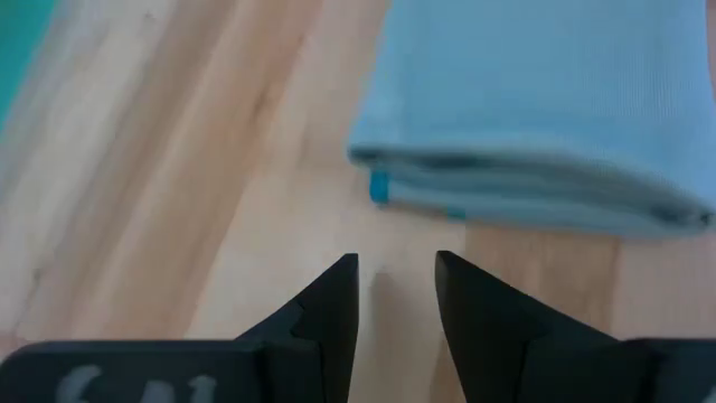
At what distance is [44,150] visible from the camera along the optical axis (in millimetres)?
175

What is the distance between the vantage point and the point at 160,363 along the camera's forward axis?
3.5 centimetres

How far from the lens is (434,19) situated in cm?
13.7

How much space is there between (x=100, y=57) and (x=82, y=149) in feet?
0.177

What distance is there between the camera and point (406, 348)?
0.114m

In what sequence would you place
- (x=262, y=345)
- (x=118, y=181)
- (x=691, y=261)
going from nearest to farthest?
(x=262, y=345) → (x=691, y=261) → (x=118, y=181)

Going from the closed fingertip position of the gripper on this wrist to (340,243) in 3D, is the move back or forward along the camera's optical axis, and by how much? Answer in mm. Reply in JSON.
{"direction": "forward", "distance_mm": 20}

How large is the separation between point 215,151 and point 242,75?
0.038 metres

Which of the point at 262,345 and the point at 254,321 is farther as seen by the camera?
the point at 254,321

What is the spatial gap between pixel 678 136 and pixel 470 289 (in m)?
0.089

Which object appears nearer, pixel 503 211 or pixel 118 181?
pixel 503 211

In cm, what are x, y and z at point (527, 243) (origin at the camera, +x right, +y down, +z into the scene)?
(5.4, 1.2, 11.7)

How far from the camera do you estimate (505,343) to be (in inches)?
2.51

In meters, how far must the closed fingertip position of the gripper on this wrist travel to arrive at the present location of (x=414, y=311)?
0.019

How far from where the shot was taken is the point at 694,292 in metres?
0.103

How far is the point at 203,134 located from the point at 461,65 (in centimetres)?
11.0

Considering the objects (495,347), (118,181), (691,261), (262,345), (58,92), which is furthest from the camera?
(58,92)

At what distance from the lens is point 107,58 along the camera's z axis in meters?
0.186

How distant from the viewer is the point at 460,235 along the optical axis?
12.2 cm

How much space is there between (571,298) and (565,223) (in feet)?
0.075

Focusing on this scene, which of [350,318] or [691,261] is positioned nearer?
[350,318]

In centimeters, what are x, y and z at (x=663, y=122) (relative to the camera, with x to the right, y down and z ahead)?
(9.5, -2.6, 11.3)

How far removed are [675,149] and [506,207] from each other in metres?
0.051

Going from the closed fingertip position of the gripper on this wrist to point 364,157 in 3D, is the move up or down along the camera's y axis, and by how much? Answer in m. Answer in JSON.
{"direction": "up", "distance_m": 0.036}

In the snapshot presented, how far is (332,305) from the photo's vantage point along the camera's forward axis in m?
0.072

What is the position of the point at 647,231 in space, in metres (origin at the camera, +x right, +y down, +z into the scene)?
(0.085, 0.008, 0.107)

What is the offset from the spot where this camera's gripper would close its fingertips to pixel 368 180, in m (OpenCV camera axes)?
(-0.007, -0.028, 0.025)
